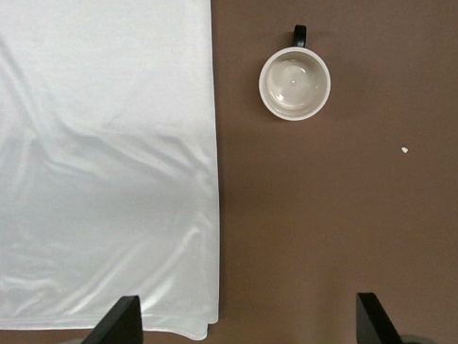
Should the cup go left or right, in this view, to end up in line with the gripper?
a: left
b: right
a
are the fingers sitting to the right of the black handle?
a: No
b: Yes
a
